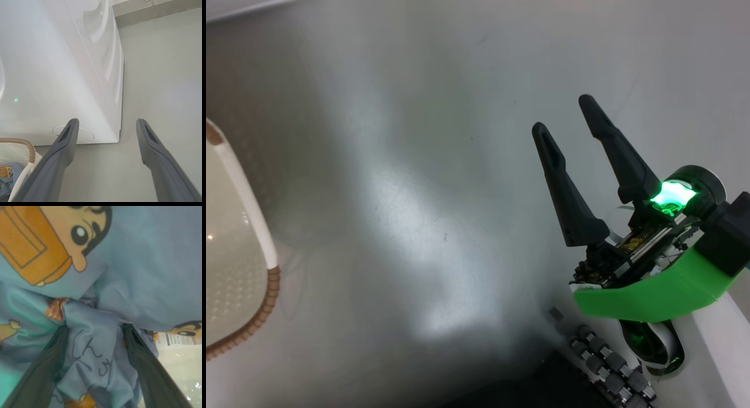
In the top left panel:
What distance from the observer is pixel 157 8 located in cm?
74.6

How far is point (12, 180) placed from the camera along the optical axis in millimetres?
377

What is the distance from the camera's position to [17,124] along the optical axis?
33.7 centimetres

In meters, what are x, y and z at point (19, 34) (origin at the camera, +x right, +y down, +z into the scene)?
(-0.091, -0.075, 0.158)

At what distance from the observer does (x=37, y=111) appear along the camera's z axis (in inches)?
11.09

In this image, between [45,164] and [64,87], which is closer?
[45,164]

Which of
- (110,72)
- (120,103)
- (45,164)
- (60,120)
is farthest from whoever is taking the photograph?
(120,103)

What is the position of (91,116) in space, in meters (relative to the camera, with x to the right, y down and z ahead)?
(-0.018, 0.028, 0.273)

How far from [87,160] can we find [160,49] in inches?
20.40

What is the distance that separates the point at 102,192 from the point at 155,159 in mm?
312

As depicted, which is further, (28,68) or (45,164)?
(28,68)

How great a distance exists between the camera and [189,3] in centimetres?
71.1

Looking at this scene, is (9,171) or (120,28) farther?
(120,28)

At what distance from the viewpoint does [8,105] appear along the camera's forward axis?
0.279m

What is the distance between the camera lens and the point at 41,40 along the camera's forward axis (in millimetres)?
161

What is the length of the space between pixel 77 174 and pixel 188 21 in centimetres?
80.8

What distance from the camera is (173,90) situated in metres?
0.442

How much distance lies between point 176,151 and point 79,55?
0.979 ft

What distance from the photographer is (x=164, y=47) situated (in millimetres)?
600

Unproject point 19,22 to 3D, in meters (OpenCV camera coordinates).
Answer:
(-0.086, -0.082, 0.148)

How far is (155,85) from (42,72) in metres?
0.385

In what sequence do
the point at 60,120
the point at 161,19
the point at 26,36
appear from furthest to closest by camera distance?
the point at 161,19 > the point at 60,120 > the point at 26,36

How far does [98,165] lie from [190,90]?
338mm
